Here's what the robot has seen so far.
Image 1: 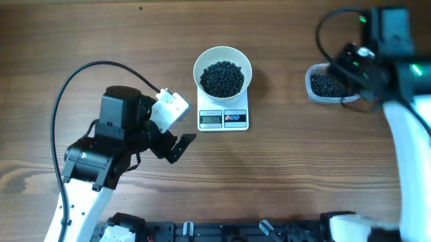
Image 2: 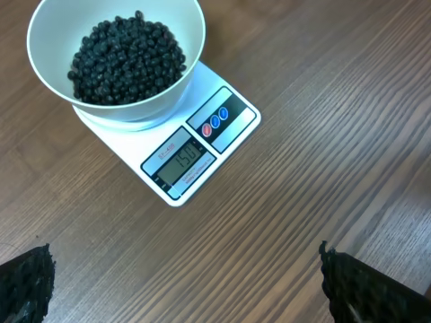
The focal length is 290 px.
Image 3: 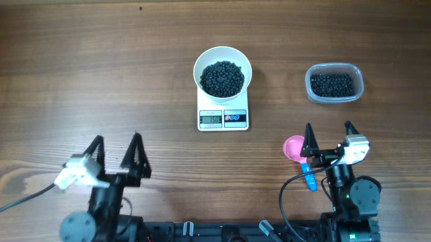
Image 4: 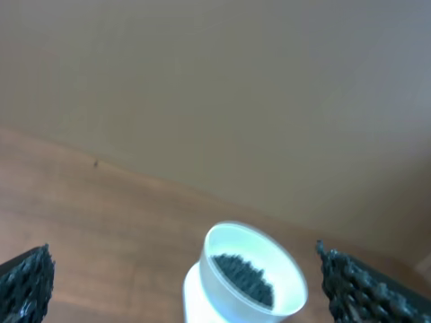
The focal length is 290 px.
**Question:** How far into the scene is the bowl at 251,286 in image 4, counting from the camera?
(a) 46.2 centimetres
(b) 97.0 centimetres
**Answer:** (a) 46.2 centimetres

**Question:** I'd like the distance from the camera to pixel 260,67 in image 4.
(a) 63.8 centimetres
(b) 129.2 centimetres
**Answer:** (a) 63.8 centimetres

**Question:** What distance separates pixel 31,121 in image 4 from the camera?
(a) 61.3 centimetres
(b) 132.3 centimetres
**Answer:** (a) 61.3 centimetres

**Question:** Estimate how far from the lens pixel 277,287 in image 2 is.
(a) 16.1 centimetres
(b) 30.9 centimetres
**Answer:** (b) 30.9 centimetres

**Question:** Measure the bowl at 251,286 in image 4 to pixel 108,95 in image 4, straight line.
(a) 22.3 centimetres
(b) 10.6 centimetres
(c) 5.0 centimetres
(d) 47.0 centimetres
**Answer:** (d) 47.0 centimetres

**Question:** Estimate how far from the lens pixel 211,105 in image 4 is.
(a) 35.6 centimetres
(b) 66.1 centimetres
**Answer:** (b) 66.1 centimetres

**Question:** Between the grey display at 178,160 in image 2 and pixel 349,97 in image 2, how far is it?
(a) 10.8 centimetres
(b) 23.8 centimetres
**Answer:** (b) 23.8 centimetres

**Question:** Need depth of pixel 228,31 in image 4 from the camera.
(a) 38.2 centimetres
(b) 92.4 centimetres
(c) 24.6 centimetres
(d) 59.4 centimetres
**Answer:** (d) 59.4 centimetres

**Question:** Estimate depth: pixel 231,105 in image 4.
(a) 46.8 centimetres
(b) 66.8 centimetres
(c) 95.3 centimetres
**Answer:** (b) 66.8 centimetres

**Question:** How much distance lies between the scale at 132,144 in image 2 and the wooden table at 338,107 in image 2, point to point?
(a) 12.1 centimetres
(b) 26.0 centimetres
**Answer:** (b) 26.0 centimetres

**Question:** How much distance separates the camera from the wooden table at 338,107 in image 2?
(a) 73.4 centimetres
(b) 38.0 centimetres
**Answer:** (b) 38.0 centimetres

